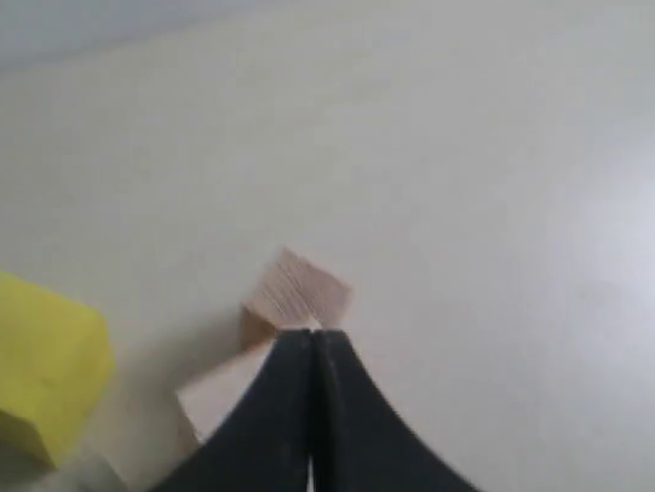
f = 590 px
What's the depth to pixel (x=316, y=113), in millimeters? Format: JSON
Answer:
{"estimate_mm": 507}
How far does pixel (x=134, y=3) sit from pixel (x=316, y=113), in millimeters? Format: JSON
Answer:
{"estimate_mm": 181}
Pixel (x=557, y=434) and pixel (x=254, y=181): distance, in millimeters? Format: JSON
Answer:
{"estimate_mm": 264}
